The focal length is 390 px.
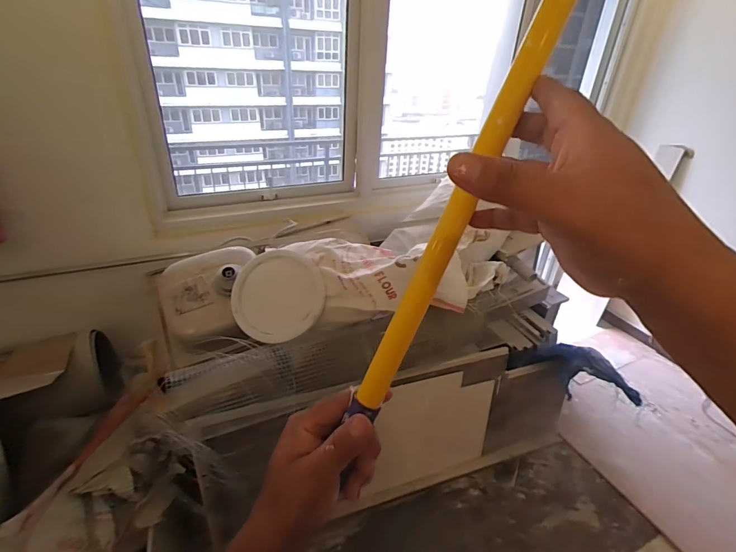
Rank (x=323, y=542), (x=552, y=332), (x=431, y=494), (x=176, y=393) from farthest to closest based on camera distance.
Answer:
(x=552, y=332), (x=431, y=494), (x=323, y=542), (x=176, y=393)

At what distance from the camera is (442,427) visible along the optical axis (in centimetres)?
147.3

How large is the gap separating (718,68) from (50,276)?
315.5 centimetres

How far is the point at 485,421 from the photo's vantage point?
5.052 ft

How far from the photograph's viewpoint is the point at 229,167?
247.3cm

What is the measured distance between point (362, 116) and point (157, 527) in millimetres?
1665

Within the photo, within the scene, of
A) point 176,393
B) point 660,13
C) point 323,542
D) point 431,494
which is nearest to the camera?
point 176,393

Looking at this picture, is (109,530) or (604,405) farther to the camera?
(604,405)

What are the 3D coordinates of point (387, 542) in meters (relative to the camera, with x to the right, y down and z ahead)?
(0.066, 0.922, 1.342)

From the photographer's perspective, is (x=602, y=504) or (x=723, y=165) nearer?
(x=602, y=504)

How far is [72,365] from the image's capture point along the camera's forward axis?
132.3 centimetres

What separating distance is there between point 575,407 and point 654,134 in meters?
1.565

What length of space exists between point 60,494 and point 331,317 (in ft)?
3.245

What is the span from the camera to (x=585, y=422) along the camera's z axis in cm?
185.3

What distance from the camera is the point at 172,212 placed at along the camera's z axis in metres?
1.493

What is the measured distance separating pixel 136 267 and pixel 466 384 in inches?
60.20

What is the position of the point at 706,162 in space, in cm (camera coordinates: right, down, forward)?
(181.6, -60.8, 207.6)

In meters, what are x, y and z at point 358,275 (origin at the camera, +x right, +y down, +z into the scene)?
(-0.029, -0.003, 1.191)

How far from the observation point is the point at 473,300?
1367 mm

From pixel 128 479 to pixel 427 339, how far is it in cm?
105.0

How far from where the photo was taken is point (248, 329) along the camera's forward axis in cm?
123.3

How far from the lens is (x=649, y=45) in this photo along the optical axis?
2076 millimetres
